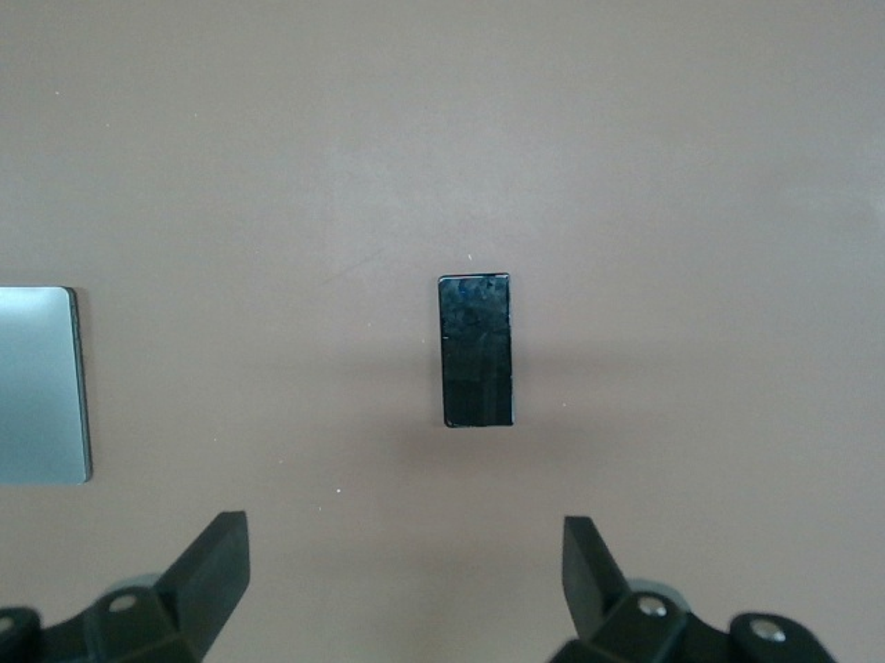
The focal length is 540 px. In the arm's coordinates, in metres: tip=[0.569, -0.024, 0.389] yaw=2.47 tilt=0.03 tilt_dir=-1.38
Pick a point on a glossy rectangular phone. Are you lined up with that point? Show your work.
Glossy rectangular phone: at (474, 300)
Spot straight below the gripper: (441, 356)
Offset right in the picture: about 0.035 m
Offset up in the picture: about 0.057 m
Picture right, in the arm's axes = (cos(yaw), sin(yaw)) = (cos(2.47), sin(2.47)) = (-0.783, 0.622)
Picture up, in the arm's axes = (-sin(yaw), cos(yaw)) = (-0.622, -0.783)
Move = offset right * picture right + offset up * picture up = 0.035 * (-0.783, 0.622) + 0.057 * (-0.622, -0.783) = (-0.063, -0.023) m
Target = tip + move = (0.569, -0.024) + (-0.063, -0.023) = (0.506, -0.047) m
Distance to move = sqrt((-0.063)^2 + (-0.023)^2) = 0.067 m
Lined up (within 0.02 m)? 0.067 >= 0.02, so no
